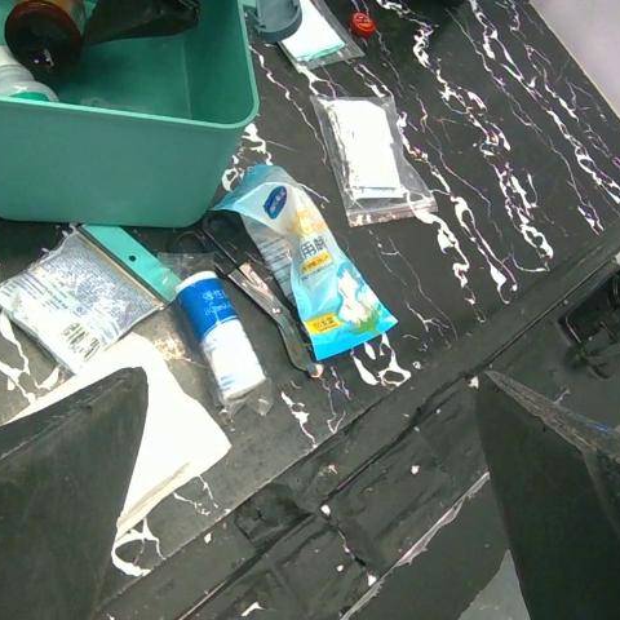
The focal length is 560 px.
So in this frame, is the wrapped tube off to the left or the right of the gripper?
Answer:
left
Would the fingertips end up beyond the wrapped tube if the gripper moved forward exactly 8 cm?
Answer:
Nope
The wrapped tube is fixed in place; which horizontal direction should the gauze packet be shifted to reach it?
Answer:
right
From the camera's view, to reach the blue pouch, which way must the gauze packet travel horizontally?
Answer:
right
